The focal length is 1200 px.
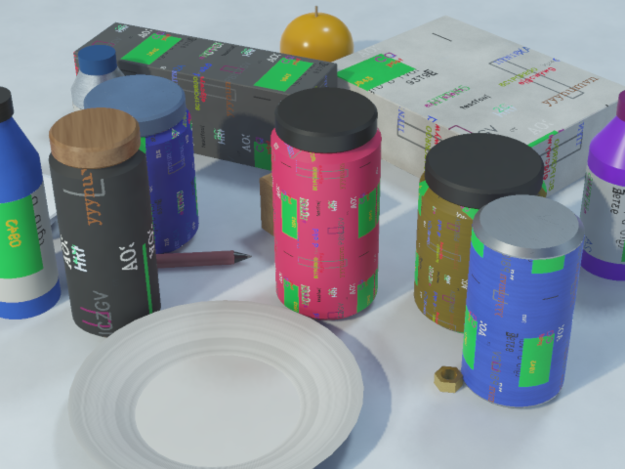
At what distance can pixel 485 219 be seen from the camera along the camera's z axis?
711 mm

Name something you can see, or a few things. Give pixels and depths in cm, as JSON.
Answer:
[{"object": "box", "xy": [479, 95], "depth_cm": 98.2}, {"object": "can", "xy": [520, 299], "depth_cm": 70.2}]

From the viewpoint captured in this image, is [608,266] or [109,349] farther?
[608,266]

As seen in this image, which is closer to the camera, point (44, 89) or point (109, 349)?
point (109, 349)

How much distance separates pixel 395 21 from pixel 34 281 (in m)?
0.566

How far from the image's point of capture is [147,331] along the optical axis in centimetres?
79.6

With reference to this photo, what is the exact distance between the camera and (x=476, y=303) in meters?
0.725

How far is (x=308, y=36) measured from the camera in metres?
1.086

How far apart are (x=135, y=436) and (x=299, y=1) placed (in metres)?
0.684

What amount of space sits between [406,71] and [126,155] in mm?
349

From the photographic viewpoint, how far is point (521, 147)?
2.603 ft

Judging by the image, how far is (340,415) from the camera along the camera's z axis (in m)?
0.726

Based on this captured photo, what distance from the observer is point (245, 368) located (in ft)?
2.565

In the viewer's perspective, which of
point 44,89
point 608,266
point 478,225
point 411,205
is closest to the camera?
point 478,225

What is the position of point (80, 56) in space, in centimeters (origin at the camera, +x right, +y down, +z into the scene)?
(-18.5, -14.2, 95.5)

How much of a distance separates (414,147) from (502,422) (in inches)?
11.79

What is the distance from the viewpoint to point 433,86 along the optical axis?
99.5cm

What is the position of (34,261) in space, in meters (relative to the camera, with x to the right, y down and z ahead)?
(-0.189, 0.018, 0.815)
